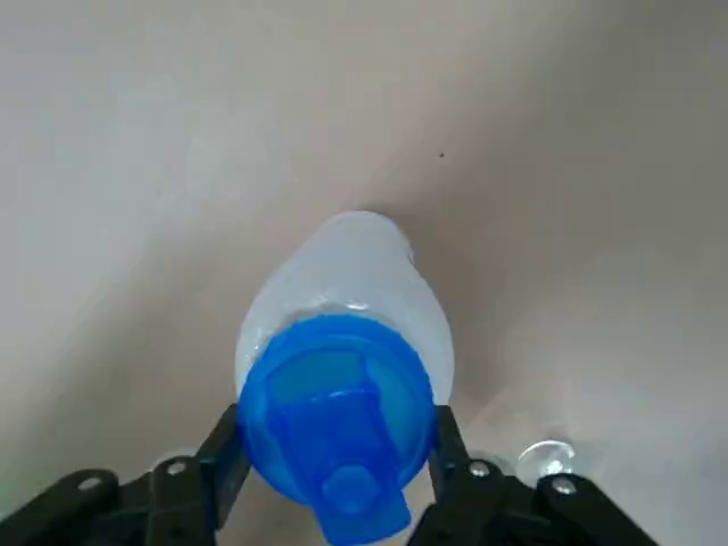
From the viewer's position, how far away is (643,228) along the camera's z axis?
37.1 cm

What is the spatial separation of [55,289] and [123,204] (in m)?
0.109

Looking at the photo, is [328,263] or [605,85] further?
[605,85]

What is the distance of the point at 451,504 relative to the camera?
0.088 metres

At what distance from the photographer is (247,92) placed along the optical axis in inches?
14.15

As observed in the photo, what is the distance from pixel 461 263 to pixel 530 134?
0.119 meters

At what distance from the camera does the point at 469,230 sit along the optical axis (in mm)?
378

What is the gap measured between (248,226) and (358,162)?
0.111m

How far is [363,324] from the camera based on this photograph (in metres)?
0.135

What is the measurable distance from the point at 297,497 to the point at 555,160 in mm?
333

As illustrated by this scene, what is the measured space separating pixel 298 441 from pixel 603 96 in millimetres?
361

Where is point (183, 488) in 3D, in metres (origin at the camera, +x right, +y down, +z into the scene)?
(-0.040, 0.046, 0.097)

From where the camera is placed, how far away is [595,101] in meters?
0.350

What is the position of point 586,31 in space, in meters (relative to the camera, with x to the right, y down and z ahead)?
(0.171, -0.193, 0.339)

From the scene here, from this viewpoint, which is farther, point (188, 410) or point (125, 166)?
point (188, 410)

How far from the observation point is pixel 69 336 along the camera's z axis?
416mm

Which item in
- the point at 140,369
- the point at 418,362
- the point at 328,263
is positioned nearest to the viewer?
the point at 418,362

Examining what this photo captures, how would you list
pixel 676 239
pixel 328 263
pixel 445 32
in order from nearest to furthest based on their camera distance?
pixel 328 263
pixel 445 32
pixel 676 239

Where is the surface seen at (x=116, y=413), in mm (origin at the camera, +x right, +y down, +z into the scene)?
(-247, 133, 433)

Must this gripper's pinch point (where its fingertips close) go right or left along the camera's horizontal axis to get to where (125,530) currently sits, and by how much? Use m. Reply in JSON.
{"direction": "left", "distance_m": 0.045}

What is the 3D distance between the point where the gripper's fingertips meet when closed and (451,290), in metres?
0.252

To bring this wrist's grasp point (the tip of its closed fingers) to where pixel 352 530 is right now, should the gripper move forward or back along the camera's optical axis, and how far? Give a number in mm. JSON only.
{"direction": "back", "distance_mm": 30}

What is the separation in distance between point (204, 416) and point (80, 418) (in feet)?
0.416

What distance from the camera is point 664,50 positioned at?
340 mm

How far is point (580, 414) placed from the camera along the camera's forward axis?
412 millimetres

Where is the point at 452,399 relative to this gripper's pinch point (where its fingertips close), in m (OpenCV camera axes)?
(0.089, 0.063, 0.259)

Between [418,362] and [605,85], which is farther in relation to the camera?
[605,85]
